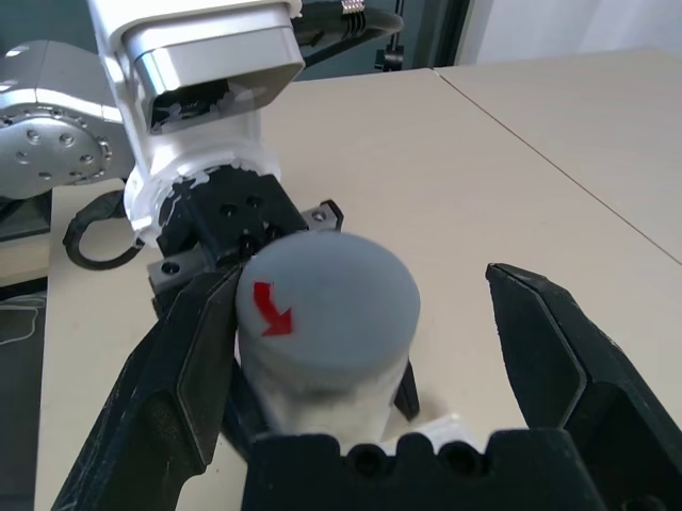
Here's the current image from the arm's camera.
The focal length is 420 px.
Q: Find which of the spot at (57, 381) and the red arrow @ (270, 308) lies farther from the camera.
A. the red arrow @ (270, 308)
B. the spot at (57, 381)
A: B.
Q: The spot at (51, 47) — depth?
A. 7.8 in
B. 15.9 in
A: A.
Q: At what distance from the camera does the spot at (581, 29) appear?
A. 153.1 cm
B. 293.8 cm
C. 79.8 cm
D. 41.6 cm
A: A.
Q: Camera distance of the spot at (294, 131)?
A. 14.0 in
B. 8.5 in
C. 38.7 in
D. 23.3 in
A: D.
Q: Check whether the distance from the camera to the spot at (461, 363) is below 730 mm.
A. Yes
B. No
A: A.
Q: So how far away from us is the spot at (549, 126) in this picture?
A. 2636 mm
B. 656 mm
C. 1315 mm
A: B.
